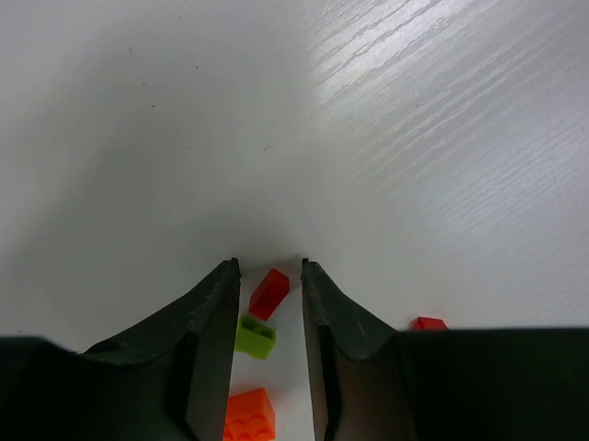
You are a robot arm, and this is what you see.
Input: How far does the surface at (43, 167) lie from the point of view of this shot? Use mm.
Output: Roughly 134 millimetres from the viewpoint.
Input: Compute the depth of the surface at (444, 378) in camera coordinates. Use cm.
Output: Depth: 3.2 centimetres.
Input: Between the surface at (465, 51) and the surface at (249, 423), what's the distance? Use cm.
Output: approx 15.7 centimetres
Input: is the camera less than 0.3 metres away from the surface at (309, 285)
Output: Yes
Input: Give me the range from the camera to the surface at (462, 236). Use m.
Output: The surface at (462, 236) sits about 0.149 metres away.
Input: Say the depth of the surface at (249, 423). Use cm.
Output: Somewhere near 16.2 centimetres.
